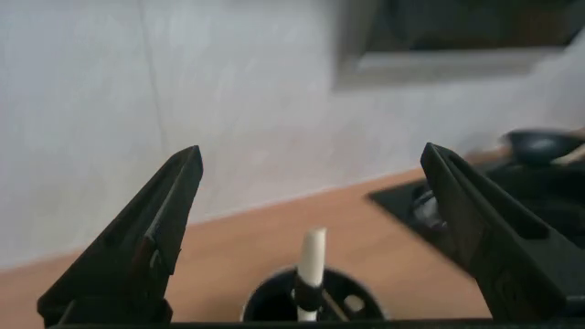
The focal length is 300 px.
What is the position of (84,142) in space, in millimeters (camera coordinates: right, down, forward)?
(-434, -54, 610)

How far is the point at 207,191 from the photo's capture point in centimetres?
78.2

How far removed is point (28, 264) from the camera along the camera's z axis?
0.590 meters

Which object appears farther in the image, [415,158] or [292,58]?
[415,158]

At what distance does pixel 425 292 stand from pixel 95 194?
746 mm

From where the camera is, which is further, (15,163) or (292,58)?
(292,58)

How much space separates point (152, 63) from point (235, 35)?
19.1cm

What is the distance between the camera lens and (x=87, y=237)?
694mm

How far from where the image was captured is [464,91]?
106.8cm

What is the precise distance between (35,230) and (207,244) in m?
0.373

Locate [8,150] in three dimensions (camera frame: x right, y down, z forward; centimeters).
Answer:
(-54.3, -3.4, 55.6)

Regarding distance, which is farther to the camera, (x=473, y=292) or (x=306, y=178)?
(x=306, y=178)

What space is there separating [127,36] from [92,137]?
22.1cm

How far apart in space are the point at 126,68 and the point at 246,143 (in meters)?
0.323

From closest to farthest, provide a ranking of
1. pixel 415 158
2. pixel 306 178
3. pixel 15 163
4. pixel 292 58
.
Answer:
1. pixel 15 163
2. pixel 292 58
3. pixel 306 178
4. pixel 415 158

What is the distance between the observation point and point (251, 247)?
2.254 ft

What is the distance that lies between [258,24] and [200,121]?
0.861ft

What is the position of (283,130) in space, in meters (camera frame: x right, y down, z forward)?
(-0.024, -0.106, 0.832)

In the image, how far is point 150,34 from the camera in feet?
1.932

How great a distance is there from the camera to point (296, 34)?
734 mm

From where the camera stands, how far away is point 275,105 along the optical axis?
78.8cm

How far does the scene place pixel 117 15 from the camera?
0.552 metres

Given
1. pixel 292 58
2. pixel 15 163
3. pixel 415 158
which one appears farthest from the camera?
pixel 415 158
